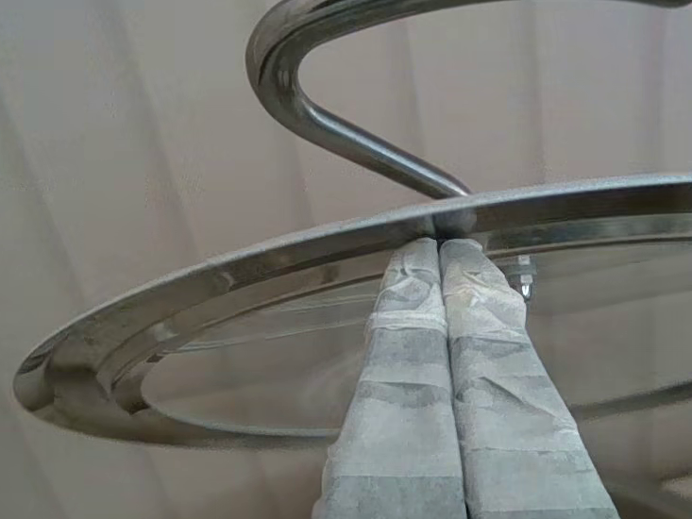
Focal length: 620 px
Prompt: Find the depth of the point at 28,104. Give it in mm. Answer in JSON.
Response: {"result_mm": 345}

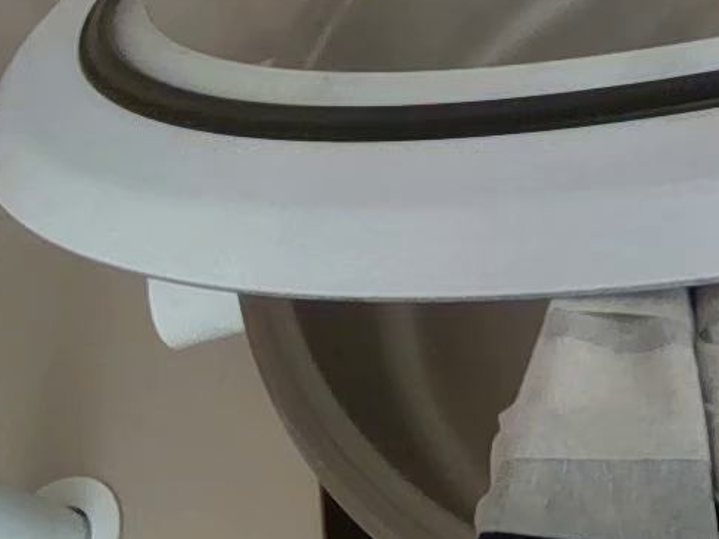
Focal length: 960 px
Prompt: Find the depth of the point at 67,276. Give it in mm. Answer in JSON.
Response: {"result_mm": 507}

